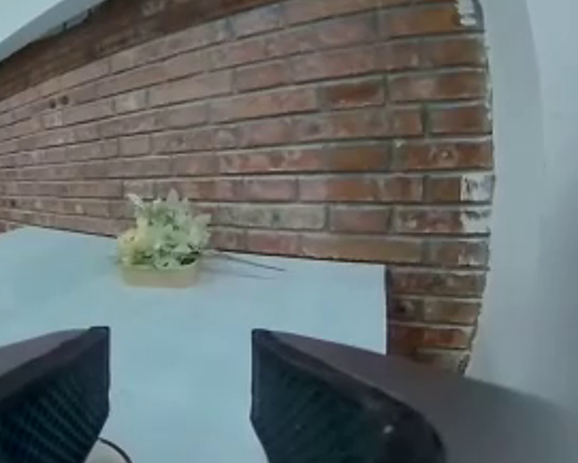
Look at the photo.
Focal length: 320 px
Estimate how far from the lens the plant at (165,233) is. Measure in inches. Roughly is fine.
That's 23 inches.

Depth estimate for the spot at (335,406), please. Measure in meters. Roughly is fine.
0.08 meters, roughly.

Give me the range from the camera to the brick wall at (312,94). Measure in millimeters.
Roughly 594 millimeters from the viewpoint.

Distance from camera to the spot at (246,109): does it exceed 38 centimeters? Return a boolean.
True

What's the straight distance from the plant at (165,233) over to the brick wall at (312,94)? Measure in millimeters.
Around 386 millimeters, point to point.

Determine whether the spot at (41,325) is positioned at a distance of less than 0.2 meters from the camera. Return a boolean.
False

